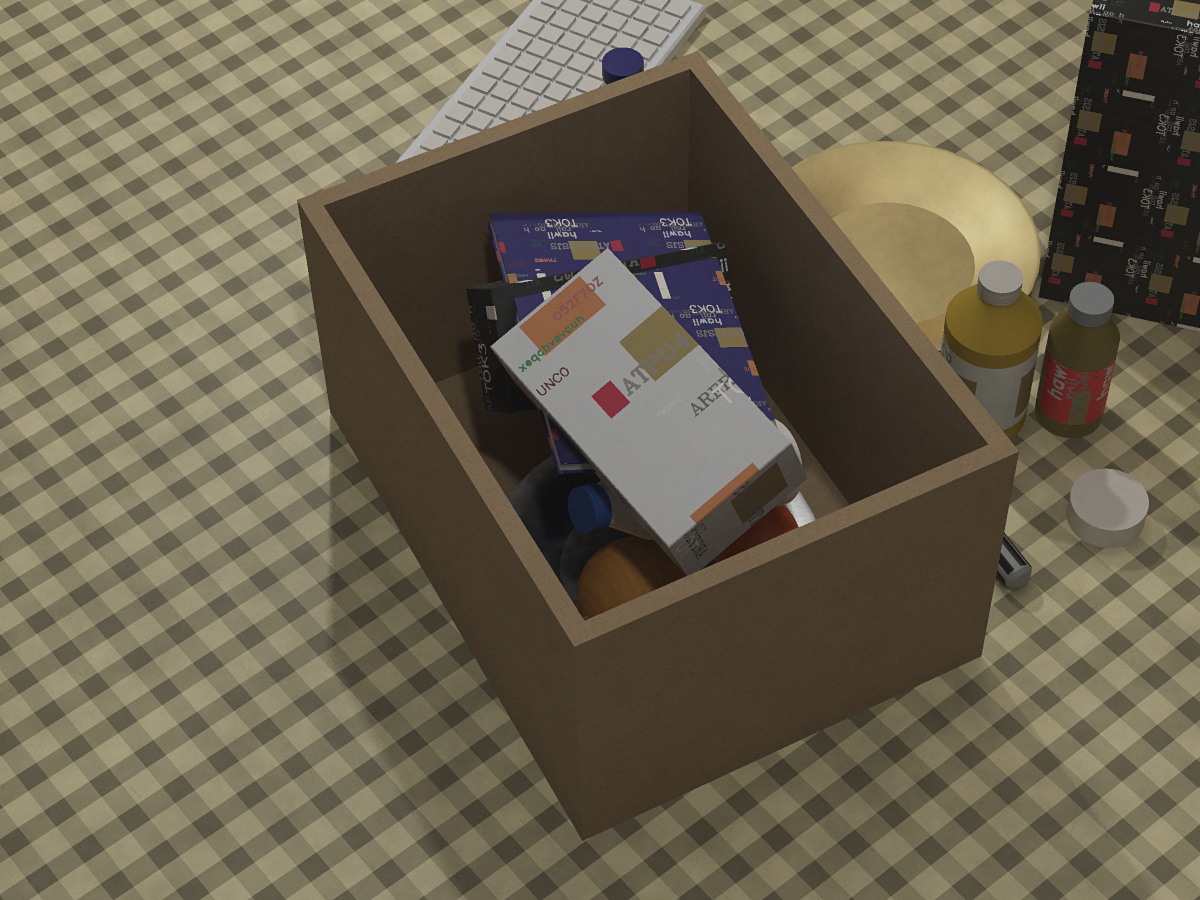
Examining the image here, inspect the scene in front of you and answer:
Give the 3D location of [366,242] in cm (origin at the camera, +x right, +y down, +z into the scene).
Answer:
(-15.7, -14.0, 169.4)

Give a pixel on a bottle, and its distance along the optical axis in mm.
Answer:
(1078,363), 1736 mm

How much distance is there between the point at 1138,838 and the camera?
5.236 ft

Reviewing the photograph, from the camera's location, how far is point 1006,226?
6.256ft

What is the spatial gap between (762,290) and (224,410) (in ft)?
1.31

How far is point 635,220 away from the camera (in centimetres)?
171.9

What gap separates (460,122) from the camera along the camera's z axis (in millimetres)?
1988

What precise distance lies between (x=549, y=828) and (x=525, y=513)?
23.9cm

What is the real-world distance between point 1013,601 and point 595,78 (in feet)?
1.90

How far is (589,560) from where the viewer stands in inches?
64.91

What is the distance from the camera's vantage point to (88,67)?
2.06m

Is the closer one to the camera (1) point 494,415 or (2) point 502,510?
(2) point 502,510

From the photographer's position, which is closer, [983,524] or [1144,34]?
[983,524]

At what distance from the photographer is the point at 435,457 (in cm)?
156.9

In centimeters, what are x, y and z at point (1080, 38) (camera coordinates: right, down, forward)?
(39.3, -33.6, 205.9)

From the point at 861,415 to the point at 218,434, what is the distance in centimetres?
46.9

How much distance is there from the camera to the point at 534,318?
1.57 meters

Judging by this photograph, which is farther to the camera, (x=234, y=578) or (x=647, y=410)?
(x=234, y=578)
